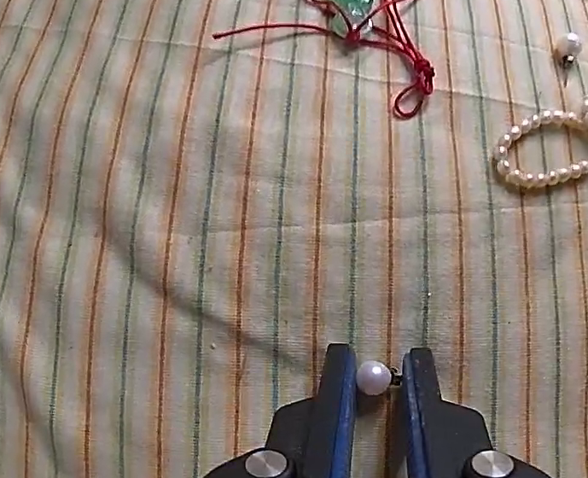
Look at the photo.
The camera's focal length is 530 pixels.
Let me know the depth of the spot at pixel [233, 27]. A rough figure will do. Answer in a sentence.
The estimated depth of the spot at pixel [233, 27] from the camera is 15 centimeters.
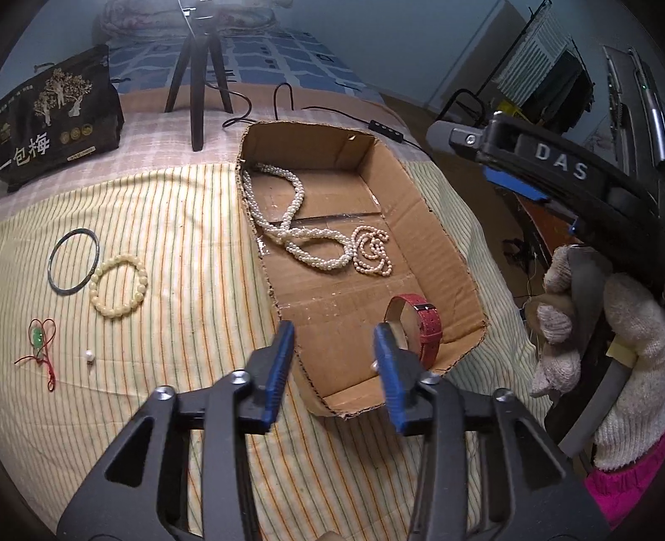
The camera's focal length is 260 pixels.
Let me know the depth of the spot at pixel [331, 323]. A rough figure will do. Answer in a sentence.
The estimated depth of the spot at pixel [331, 323] from the camera is 21 centimeters.
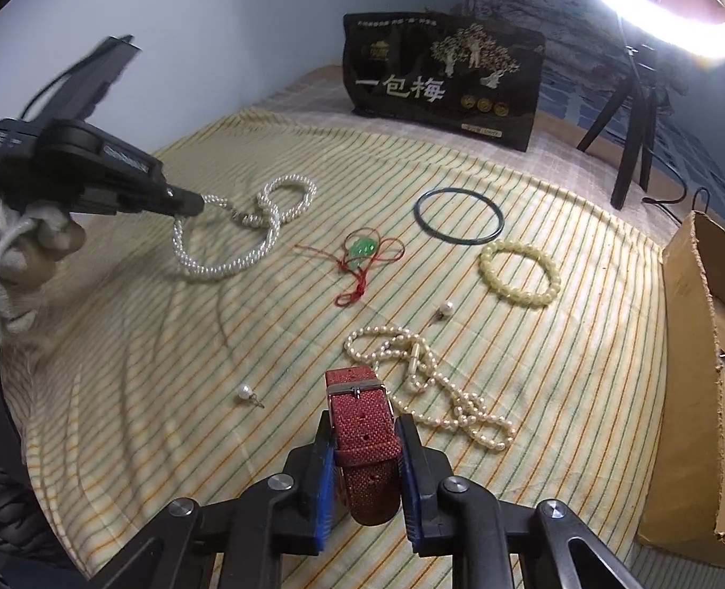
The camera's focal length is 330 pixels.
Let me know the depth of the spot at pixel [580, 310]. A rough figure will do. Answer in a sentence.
The estimated depth of the spot at pixel [580, 310] from the camera is 18 centimeters.
